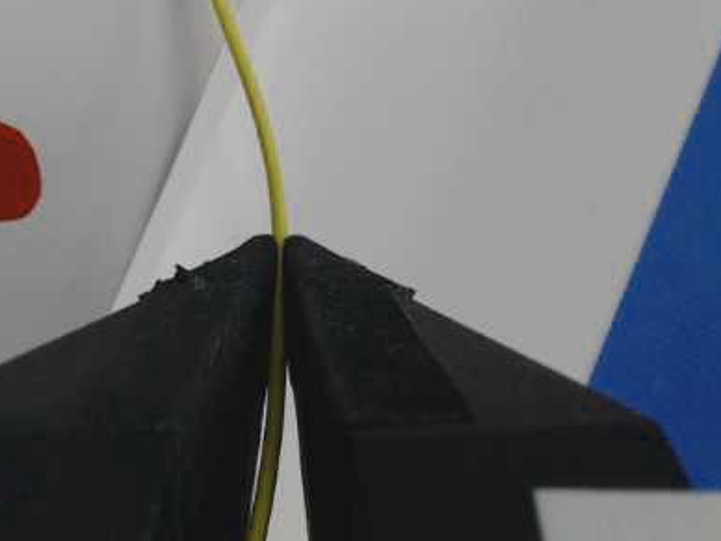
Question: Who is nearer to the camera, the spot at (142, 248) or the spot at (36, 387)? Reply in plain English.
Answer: It looks like the spot at (36, 387) is nearer.

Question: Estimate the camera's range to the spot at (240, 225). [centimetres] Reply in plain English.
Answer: The spot at (240, 225) sits about 20.4 cm away.

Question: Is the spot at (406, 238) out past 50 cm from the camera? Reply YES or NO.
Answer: NO.

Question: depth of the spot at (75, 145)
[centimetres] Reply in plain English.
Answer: Estimated at 17.7 cm.

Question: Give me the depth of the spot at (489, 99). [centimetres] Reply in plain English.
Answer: The camera is 21.3 cm from the spot at (489, 99).

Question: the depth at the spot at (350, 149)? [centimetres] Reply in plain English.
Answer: About 20.8 cm.

